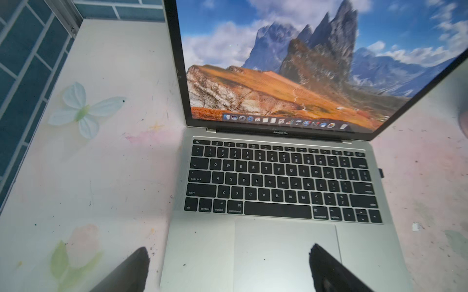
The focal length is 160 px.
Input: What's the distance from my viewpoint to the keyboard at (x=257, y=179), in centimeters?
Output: Approximately 23.9 centimeters
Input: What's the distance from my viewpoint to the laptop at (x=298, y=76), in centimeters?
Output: Approximately 19.3 centimeters
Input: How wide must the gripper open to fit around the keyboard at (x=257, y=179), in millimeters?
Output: Approximately 101 millimeters
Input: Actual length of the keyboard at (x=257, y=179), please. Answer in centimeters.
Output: Approximately 28.0 centimeters
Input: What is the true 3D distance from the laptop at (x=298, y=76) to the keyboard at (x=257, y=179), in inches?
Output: Approximately 5.3 inches
